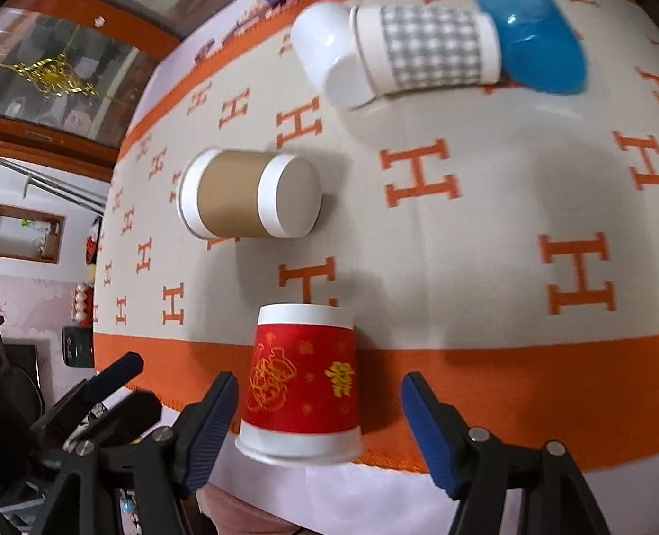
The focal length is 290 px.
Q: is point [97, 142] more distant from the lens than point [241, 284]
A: yes
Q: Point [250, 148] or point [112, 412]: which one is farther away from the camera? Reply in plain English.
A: Point [250, 148] is further.
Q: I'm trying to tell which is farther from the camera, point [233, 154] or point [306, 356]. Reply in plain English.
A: I think point [233, 154].
